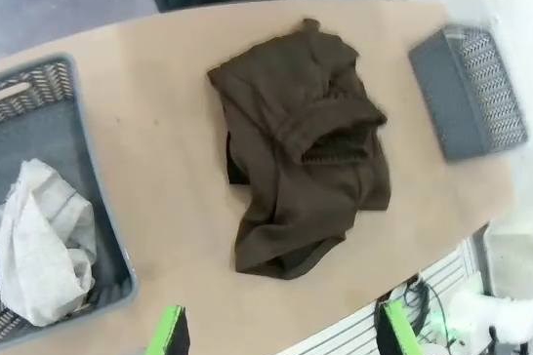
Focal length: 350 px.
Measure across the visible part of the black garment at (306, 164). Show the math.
Actual span: about 34.3 cm
Edges: (288, 35), (320, 258)
Span in pixels = sqrt((320 - 288)^2 + (258 - 35)^2) = 225 px
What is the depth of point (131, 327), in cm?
45.8
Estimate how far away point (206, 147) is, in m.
0.53
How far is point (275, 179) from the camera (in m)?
0.46
